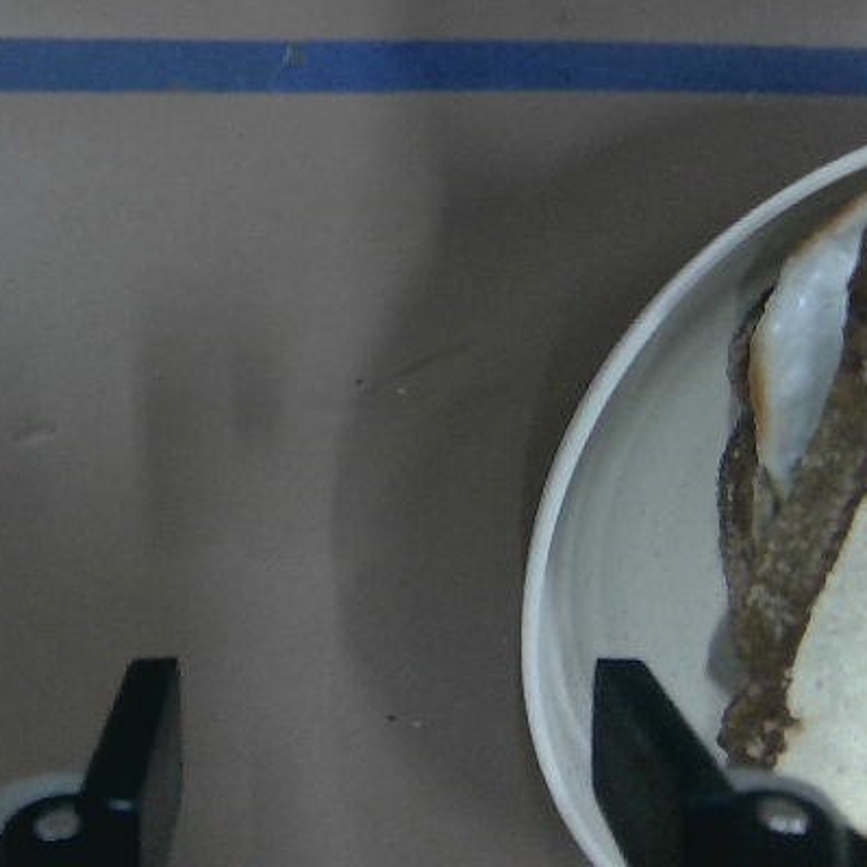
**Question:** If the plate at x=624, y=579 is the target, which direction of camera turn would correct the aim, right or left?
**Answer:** Right

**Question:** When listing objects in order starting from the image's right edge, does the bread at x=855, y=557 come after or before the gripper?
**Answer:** Before

